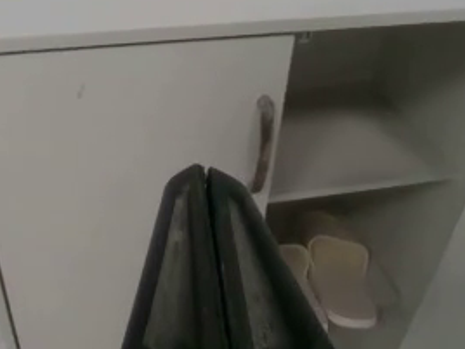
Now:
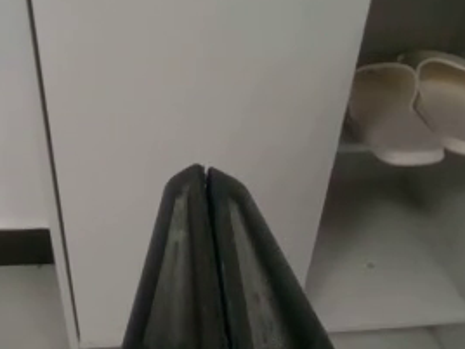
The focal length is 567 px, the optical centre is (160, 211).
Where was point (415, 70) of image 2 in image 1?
[306, 247]
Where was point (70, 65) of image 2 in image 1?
[30, 319]
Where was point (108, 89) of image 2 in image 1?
[61, 325]
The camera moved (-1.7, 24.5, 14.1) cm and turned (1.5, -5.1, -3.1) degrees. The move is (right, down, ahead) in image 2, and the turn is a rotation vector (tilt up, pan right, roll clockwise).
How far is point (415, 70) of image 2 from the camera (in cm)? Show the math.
In image 1: (306, 247)
Lens distortion: small
Without the rotation = (306, 247) rotated by (-1.5, 5.1, 3.1) degrees = (359, 273)
Disparity in y = 273 - 70 = 203 px
Pixels from centre = 273 - 211 = 62 px
Depth = (focal length · move down - pixels from centre · move ahead) / disparity = (567 · 24.5 - 62 · 14.1) / 203 = (13891.5 - 874.2) / 203 = 13017.3 / 203 = 64.1 cm
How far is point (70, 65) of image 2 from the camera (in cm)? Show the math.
In image 1: (30, 319)
Lens distortion: small
Without the rotation = (30, 319) rotated by (-1.5, 5.1, 3.1) degrees = (76, 327)
Disparity in y = 327 - 65 = 262 px
Pixels from centre = 327 - 211 = 116 px
Depth = (focal length · move down - pixels from centre · move ahead) / disparity = (567 · 24.5 - 116 · 14.1) / 262 = (13891.5 - 1635.6) / 262 = 12255.9 / 262 = 46.8 cm
